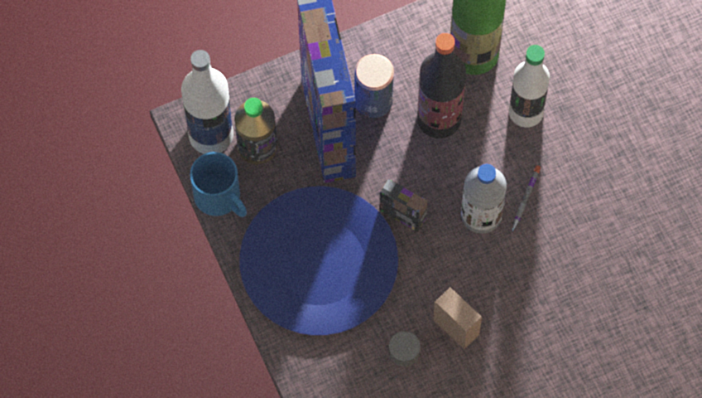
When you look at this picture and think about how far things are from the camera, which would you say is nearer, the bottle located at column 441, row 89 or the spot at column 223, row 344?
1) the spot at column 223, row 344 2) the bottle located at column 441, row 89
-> 2
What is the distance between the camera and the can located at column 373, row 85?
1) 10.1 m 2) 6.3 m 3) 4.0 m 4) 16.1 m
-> 3
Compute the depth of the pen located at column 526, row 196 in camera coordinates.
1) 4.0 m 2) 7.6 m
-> 1
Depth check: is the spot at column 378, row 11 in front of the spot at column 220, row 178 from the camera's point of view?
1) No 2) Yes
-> 1
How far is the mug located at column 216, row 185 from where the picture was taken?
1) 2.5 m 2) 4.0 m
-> 2
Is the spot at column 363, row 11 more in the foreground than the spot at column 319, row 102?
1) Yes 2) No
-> 2
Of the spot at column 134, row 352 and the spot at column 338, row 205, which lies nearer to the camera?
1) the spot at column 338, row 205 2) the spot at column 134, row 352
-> 1
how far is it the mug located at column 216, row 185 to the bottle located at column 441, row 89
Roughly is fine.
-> 0.4 m
